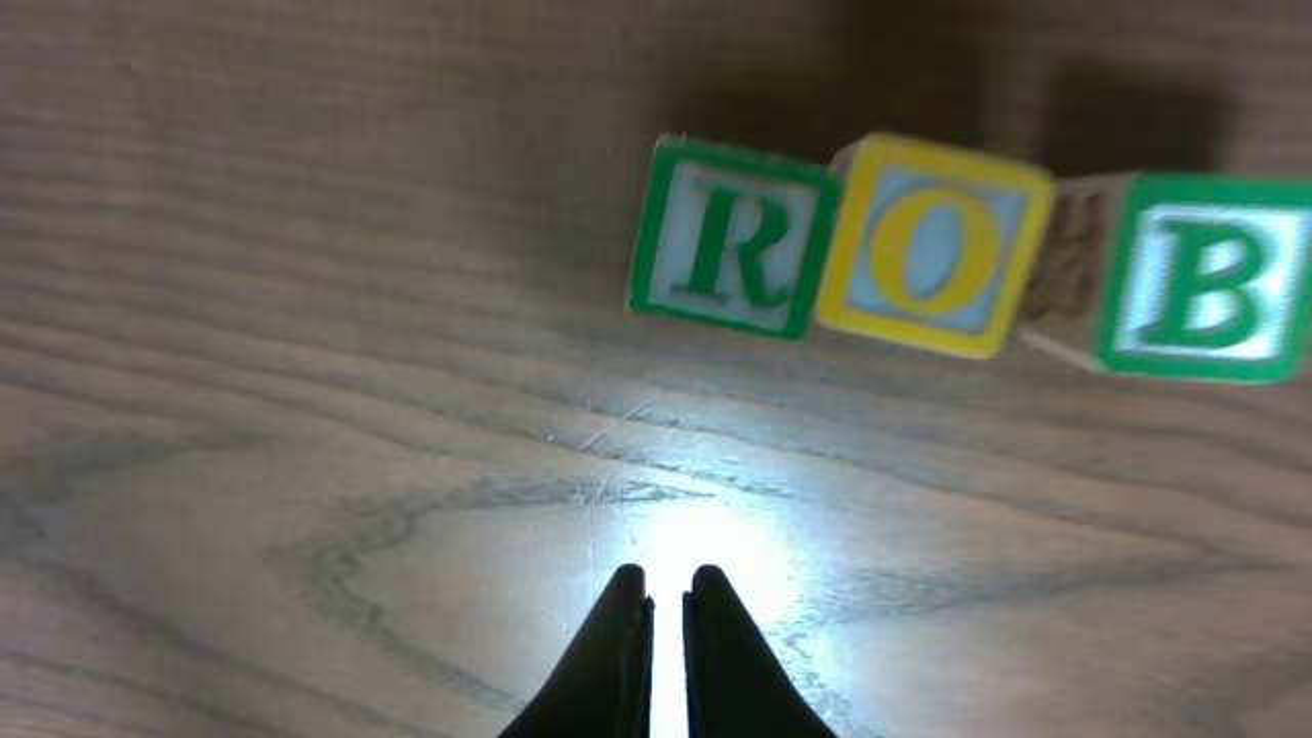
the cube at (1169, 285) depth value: 9.9 cm
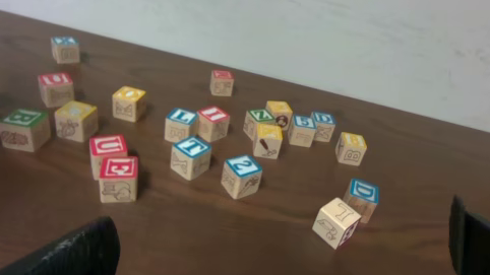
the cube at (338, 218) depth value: 30.7 cm
